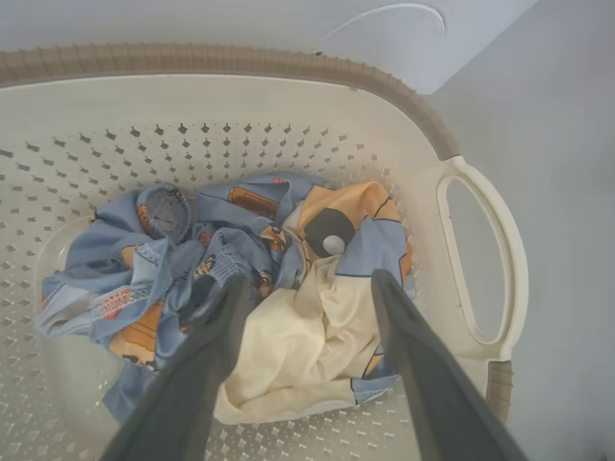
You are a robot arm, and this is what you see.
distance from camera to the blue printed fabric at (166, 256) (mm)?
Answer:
Its depth is about 197 mm.
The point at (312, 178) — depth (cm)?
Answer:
It's 25.5 cm away.
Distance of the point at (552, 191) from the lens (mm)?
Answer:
It's 374 mm away.
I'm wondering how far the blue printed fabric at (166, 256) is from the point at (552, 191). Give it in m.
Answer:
Estimated: 0.435 m.
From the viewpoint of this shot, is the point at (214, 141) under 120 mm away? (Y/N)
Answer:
N.
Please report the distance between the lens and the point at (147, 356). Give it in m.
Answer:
Roughly 0.191 m from the viewpoint.
